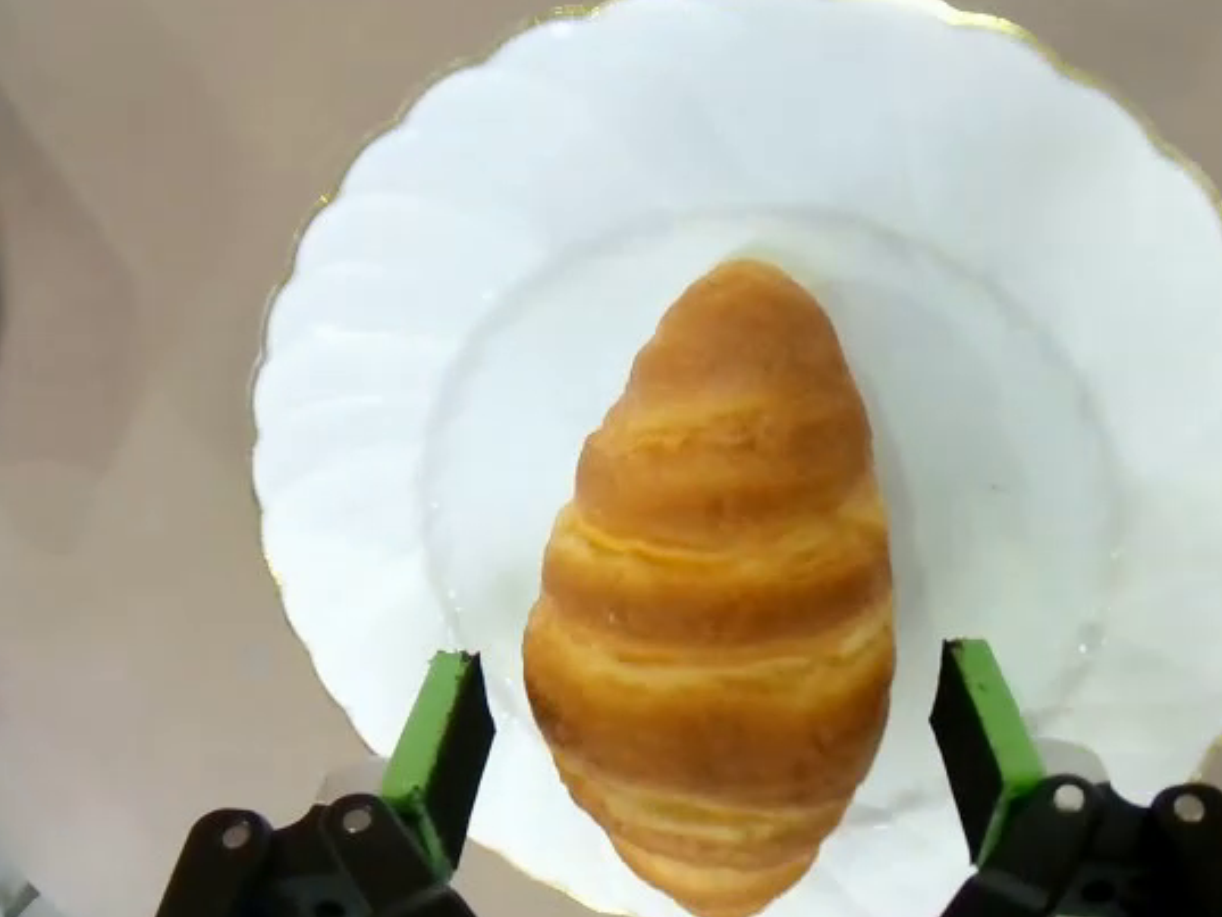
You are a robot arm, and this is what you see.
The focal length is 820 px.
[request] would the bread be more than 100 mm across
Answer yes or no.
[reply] No
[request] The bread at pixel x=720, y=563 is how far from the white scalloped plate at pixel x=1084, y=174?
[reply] 84 mm
